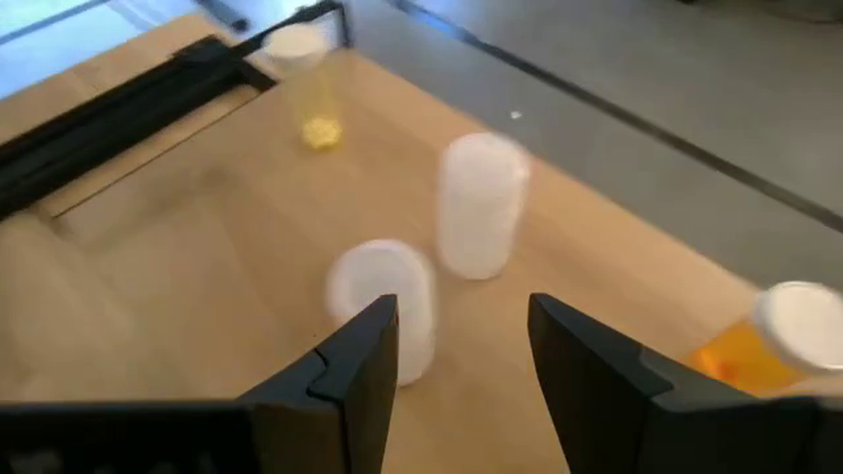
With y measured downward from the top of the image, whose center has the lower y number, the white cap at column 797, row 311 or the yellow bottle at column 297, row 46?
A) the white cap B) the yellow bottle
B)

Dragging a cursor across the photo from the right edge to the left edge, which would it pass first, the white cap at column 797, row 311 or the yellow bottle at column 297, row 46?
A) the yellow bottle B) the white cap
B)

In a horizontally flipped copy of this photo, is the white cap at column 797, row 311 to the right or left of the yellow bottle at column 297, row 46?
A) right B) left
B)

